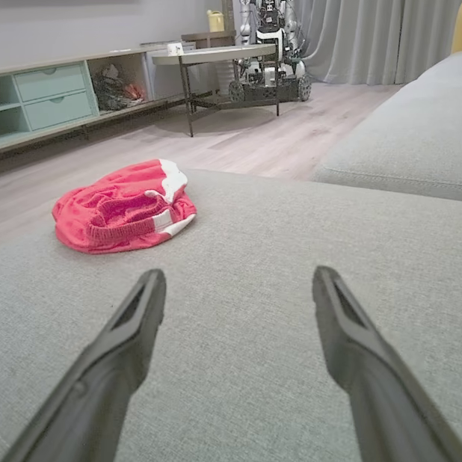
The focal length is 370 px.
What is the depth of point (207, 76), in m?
3.529
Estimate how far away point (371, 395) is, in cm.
7.0
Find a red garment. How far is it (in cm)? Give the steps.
Position in the image: (94, 214)
Edge pixels: (55, 230), (184, 193)
Size in the image = √((184 - 55)² + (230 - 193)²) = 134 px
Physical size ≈ 15.5 cm
Distance from the camera = focal length × physical size / size in the image = 370 × 15.5 / 134 = 42.8 cm
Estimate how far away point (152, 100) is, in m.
2.709
